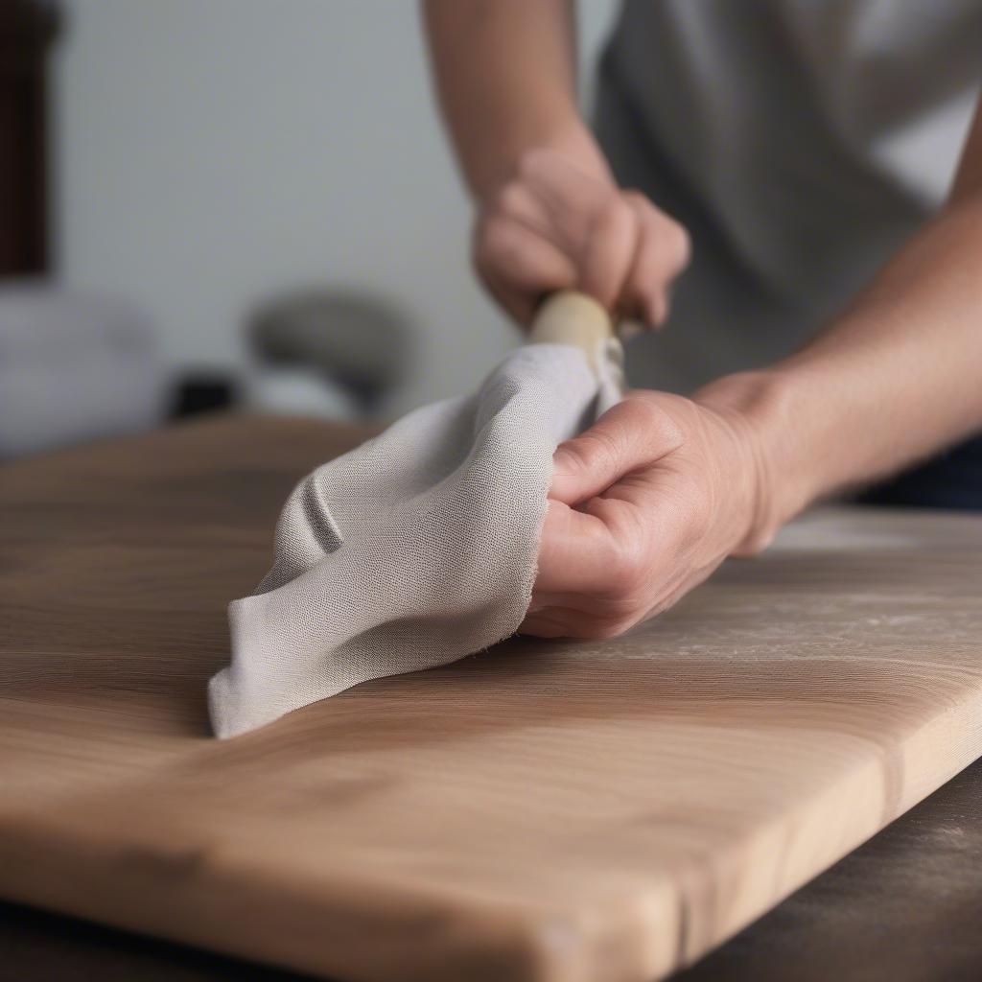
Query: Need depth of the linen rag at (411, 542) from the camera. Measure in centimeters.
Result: That's 82.9 centimeters.
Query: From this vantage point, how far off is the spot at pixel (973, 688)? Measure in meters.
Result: It's 0.847 meters away.
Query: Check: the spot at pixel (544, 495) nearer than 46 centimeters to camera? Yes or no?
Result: no
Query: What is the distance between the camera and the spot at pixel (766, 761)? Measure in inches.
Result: I'd say 30.2 inches.
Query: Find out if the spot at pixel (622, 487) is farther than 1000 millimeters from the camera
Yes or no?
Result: no
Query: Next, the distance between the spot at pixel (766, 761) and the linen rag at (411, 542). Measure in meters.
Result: My estimate is 0.158 meters.
